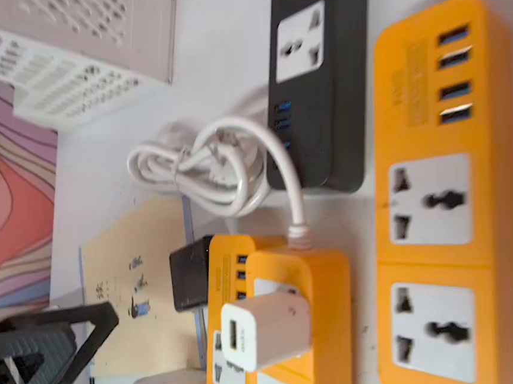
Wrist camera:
[request] How far away from the viewer does the white plug near (x=264, y=327) sit?
(1) 30.3cm
(2) 18.2cm
[reply] 2
[request] how long is the white plug near (x=264, y=327) actually, not in the image
(1) 4.5cm
(2) 2.7cm
[reply] 1
